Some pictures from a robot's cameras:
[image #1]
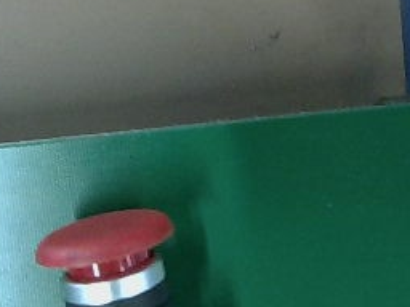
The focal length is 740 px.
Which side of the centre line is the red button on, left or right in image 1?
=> Left.
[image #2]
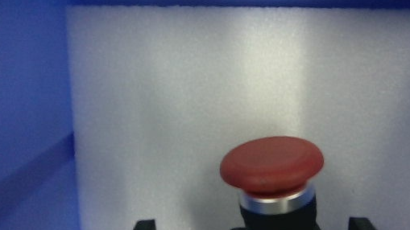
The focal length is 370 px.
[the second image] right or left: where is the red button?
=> Right.
